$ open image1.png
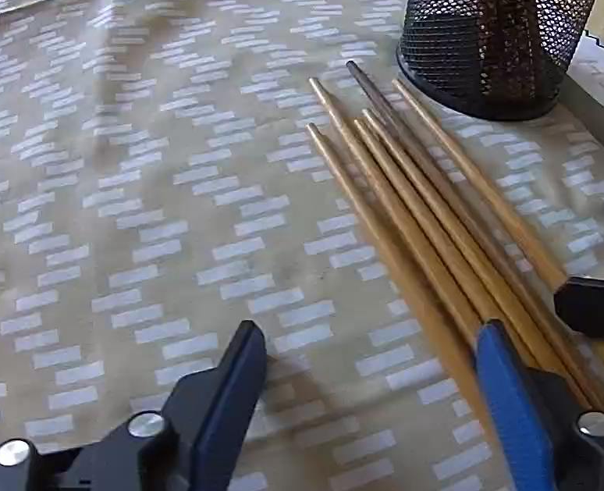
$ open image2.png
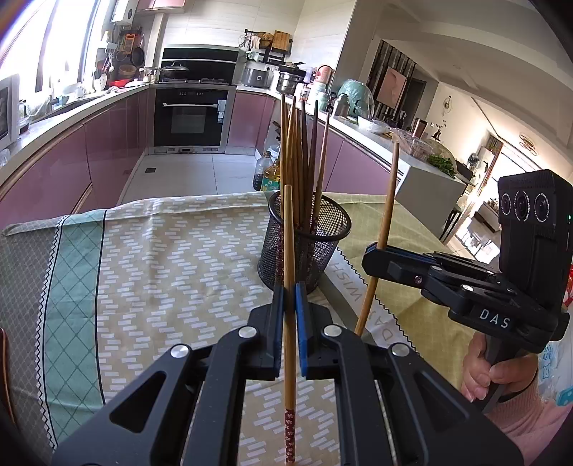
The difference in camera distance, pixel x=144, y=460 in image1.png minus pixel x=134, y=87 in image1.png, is -12.1 cm.
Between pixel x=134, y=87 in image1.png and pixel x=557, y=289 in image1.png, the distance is 18.2 cm.
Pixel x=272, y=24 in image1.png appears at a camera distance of 22.2 cm.
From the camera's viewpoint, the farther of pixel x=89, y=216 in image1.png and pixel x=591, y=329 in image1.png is pixel x=89, y=216 in image1.png.
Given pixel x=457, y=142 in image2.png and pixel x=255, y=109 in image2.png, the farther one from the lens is pixel x=457, y=142 in image2.png.
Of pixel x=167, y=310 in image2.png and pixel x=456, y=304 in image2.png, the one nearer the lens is pixel x=456, y=304 in image2.png.
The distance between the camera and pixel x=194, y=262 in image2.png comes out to 25.1 cm.
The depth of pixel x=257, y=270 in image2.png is 26.9 cm.
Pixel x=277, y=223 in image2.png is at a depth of 20.8 cm.
